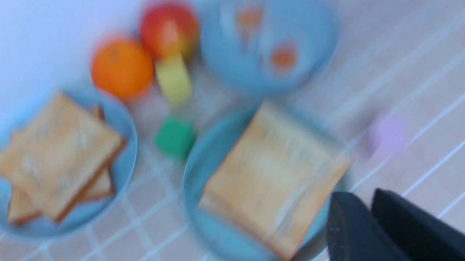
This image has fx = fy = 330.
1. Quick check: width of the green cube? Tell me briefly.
I'd estimate 4.2 centimeters.
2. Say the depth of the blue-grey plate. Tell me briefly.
I'd estimate 39.7 centimeters.
